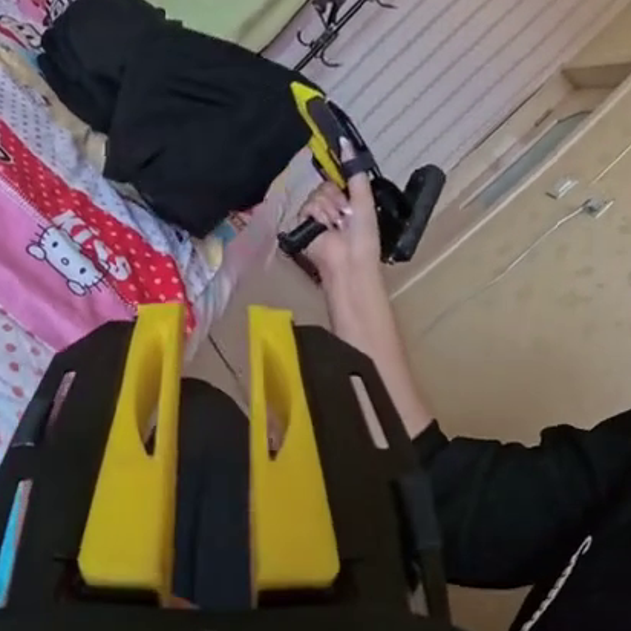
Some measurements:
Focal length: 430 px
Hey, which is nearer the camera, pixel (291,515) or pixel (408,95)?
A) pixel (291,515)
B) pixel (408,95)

A

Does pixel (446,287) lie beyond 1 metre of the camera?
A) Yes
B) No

A

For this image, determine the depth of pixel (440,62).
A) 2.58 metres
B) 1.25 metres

A

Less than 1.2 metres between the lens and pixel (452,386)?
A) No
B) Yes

A

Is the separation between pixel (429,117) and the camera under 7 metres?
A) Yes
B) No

A

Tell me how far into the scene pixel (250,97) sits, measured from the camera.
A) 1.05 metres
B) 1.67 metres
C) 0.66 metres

C

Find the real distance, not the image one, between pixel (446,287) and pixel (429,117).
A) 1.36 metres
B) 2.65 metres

A

